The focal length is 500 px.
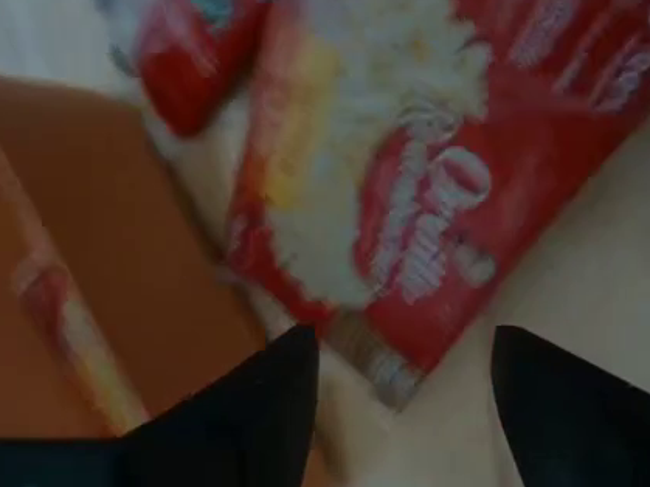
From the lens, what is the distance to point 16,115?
0.188 m

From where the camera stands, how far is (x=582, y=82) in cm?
11.3

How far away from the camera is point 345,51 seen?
15.2 centimetres

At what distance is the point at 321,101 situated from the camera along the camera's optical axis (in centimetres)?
16.1

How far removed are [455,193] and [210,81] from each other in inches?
4.54

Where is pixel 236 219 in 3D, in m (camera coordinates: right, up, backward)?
(-0.034, 0.009, -0.200)

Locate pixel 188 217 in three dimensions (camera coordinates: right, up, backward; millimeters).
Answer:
(-60, 11, -231)

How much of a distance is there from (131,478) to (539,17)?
125mm

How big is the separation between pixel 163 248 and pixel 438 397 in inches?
4.87

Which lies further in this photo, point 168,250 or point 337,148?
point 168,250

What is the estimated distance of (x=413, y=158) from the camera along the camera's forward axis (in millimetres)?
145

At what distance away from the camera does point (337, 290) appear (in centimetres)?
17.9

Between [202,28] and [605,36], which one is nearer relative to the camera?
[605,36]

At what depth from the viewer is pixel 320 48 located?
0.157 meters

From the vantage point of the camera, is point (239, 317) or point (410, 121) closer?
point (410, 121)

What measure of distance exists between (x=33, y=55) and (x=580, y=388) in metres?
0.318

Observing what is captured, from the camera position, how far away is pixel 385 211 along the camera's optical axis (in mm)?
156

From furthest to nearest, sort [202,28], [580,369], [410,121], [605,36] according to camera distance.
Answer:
[202,28]
[410,121]
[605,36]
[580,369]

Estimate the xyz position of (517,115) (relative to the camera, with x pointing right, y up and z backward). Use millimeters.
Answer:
(49, 32, -124)

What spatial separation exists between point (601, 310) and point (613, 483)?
0.304 feet

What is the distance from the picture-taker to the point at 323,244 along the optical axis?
17.6 centimetres

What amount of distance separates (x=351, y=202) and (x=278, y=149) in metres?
0.034

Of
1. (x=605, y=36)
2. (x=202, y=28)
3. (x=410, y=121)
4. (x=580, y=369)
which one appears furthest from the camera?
(x=202, y=28)
